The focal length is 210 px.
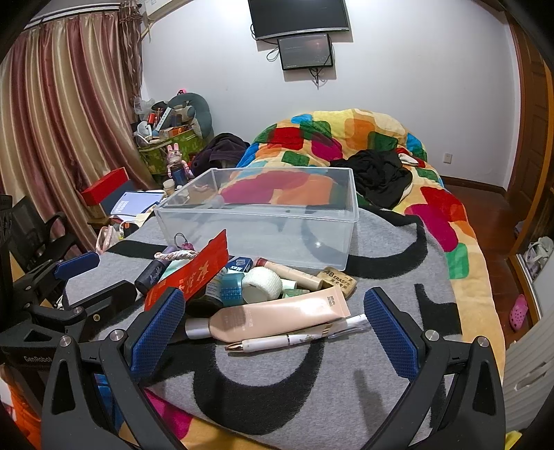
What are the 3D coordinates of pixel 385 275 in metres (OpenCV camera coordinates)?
(0.132, 0.054, 0.221)

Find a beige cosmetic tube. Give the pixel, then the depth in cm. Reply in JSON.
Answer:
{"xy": [280, 313], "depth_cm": 17.1}

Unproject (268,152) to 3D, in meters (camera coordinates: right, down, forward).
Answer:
(-0.017, -0.314, 0.835)

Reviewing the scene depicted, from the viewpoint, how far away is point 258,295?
189 mm

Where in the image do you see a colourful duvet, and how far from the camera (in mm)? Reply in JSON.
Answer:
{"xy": [346, 145], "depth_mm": 838}

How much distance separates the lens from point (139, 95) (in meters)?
1.59

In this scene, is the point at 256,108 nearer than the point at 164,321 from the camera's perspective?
No

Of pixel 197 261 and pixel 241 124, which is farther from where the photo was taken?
pixel 241 124

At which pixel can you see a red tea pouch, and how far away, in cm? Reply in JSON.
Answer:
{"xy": [194, 273], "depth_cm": 17.4}

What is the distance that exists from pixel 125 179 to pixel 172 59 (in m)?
1.46

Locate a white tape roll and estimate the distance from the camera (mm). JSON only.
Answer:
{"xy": [261, 286], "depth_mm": 185}

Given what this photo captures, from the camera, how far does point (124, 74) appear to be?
130.9cm

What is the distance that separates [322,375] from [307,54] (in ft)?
5.89

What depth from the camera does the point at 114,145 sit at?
139.2 cm

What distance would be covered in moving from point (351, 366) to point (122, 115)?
7.514 feet

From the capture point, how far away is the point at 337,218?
0.20 metres

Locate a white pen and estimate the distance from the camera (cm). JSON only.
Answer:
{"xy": [270, 343], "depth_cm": 16.1}

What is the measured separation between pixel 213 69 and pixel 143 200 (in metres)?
1.44

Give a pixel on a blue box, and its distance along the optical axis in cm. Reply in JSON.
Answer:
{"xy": [239, 265], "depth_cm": 25.5}

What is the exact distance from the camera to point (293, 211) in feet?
1.21

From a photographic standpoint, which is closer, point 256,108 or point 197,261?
point 197,261

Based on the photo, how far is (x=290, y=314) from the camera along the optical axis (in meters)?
0.17

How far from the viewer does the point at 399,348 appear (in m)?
0.06
